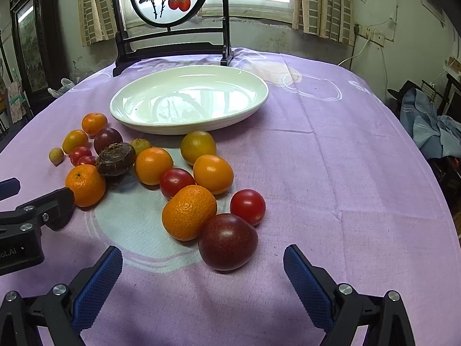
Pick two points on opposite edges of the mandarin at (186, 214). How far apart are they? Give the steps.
Physical span ≈ 4.3 cm
Edges: (170, 234), (207, 189)
Span in pixels = √((207 − 170)² + (234 − 189)²) = 58 px
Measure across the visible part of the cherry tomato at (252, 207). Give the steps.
Physical span ≈ 2.9 cm
Edges: (233, 196), (264, 214)
Span in pixels = √((264 − 233)² + (214 − 196)²) = 36 px
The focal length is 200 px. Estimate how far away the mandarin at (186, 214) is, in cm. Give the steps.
Depth = focal length × physical span / span in pixels = 200 × 4.3 / 58 = 14.8 cm
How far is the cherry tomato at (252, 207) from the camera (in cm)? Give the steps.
Depth = focal length × physical span / span in pixels = 200 × 2.9 / 36 = 16.1 cm
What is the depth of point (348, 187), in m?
0.181
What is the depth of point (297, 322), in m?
0.109
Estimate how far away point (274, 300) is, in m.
0.122
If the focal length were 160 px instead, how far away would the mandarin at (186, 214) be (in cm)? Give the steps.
Depth = focal length × physical span / span in pixels = 160 × 4.3 / 58 = 11.9 cm
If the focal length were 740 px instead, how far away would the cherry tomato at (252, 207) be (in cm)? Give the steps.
Depth = focal length × physical span / span in pixels = 740 × 2.9 / 36 = 59.6 cm
